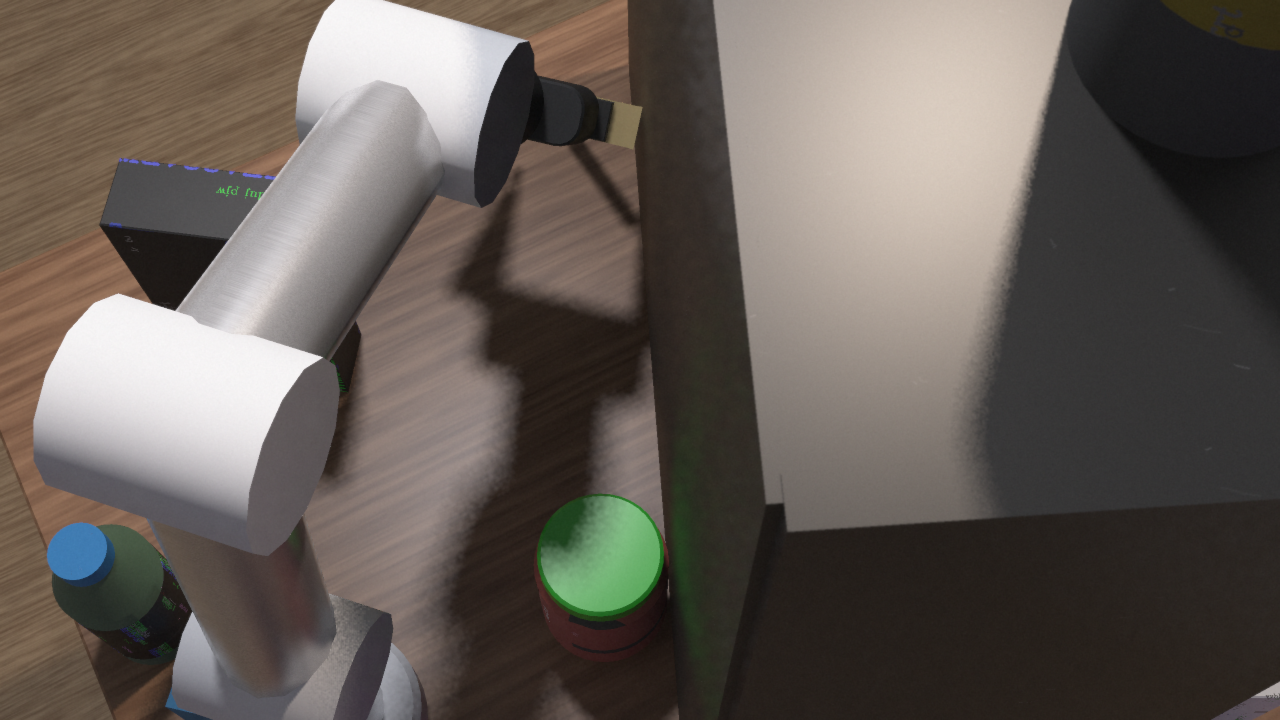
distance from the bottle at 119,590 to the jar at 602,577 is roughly 25 centimetres
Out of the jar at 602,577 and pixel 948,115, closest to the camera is pixel 948,115.
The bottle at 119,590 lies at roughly 81 centimetres from the camera.
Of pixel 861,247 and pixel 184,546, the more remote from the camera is pixel 184,546.
